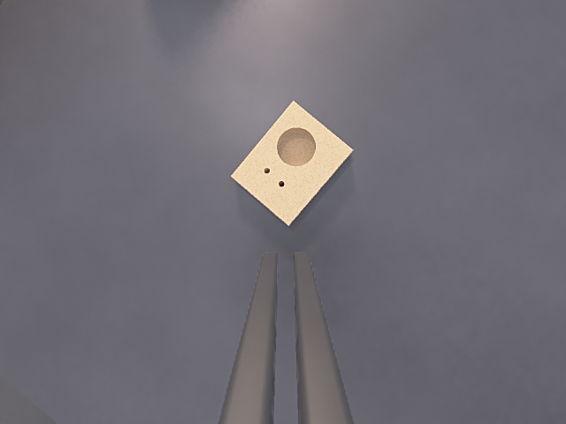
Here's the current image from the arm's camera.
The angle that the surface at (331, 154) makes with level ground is 0°.
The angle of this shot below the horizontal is 86°.
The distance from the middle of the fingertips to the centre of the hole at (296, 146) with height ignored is 6.5cm.
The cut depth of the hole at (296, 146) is 1.2cm.
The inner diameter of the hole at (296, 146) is 2.7cm.
